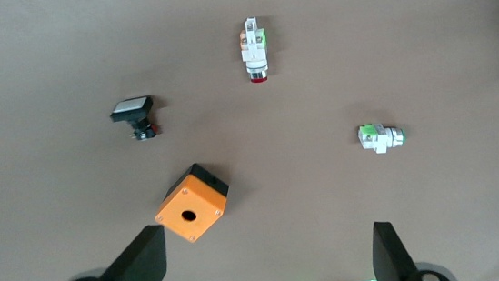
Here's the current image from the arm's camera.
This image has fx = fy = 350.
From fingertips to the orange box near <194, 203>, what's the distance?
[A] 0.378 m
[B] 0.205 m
A
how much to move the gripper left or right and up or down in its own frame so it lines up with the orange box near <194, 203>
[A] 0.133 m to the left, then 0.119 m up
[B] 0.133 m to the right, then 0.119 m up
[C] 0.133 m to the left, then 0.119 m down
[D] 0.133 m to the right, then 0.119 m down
C
